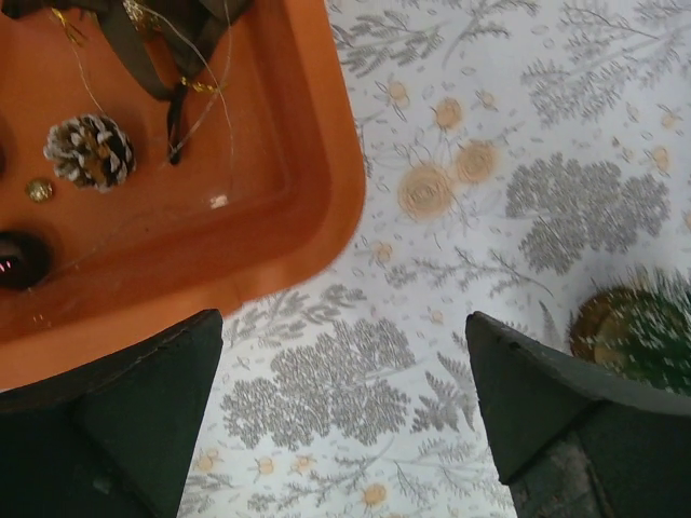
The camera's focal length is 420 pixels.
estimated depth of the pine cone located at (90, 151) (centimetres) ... 23.4
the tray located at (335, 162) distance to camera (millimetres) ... 185
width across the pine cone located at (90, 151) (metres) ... 0.043
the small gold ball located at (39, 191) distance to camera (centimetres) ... 26.1
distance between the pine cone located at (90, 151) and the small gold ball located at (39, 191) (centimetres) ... 5.9
